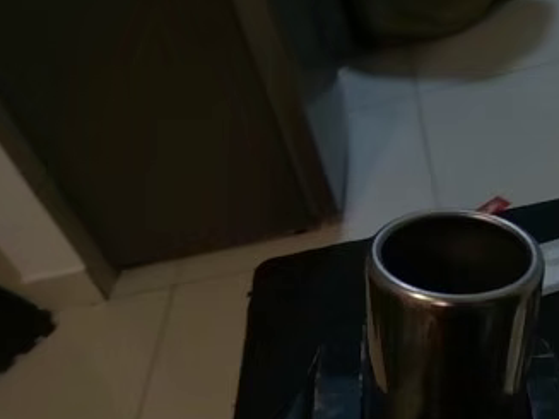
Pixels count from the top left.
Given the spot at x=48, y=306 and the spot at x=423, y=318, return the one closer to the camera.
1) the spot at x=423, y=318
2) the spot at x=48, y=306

1) the spot at x=423, y=318

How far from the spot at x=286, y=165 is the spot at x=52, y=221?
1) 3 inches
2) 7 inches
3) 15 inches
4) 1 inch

3) 15 inches

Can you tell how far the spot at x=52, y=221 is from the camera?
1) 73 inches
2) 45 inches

2) 45 inches

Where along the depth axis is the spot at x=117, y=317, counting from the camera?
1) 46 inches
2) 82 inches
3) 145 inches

1) 46 inches

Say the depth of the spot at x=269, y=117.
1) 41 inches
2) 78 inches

1) 41 inches

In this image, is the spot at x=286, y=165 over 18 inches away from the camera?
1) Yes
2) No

1) Yes

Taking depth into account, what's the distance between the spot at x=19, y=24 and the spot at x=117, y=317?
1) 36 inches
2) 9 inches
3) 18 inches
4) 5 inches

3) 18 inches

